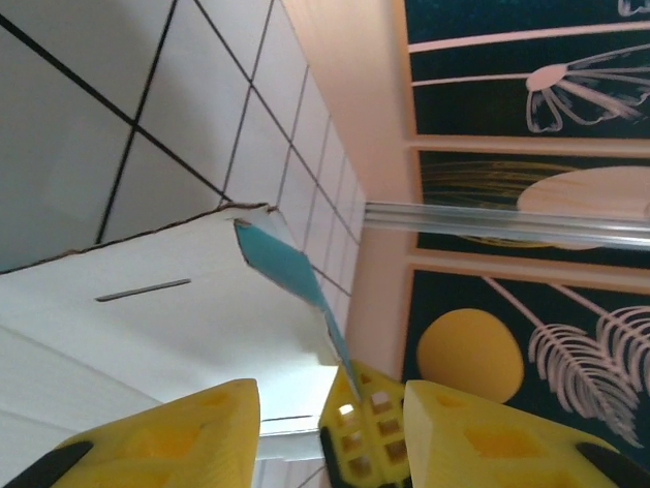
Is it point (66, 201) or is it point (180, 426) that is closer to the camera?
point (180, 426)

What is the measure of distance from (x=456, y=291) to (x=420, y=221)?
0.15 meters

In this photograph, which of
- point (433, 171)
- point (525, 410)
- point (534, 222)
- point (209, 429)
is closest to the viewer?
point (209, 429)

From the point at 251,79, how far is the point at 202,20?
2.92 inches

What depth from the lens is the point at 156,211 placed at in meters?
0.25

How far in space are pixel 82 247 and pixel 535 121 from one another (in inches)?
19.38

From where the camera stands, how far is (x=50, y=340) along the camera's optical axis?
179mm

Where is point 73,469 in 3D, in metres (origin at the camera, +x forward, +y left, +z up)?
(0.056, 0.035, -0.031)

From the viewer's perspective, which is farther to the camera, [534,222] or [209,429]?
[534,222]

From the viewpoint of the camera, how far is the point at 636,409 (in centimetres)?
66.5

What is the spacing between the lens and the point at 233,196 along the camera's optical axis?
1.086ft

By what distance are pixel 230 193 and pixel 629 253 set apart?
0.74m

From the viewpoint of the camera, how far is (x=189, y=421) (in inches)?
2.77

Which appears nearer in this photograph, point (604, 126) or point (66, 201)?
point (66, 201)

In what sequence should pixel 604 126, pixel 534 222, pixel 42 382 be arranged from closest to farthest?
pixel 42 382, pixel 604 126, pixel 534 222

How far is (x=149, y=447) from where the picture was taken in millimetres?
70

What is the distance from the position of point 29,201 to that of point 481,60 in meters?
0.40

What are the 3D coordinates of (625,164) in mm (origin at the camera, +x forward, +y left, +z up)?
(540, -399, 105)

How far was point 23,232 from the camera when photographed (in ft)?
0.56

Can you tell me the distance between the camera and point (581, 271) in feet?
2.42

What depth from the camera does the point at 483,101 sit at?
0.47 m

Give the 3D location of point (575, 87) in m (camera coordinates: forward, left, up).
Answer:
(0.420, -0.258, 0.161)

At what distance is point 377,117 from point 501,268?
0.41 meters
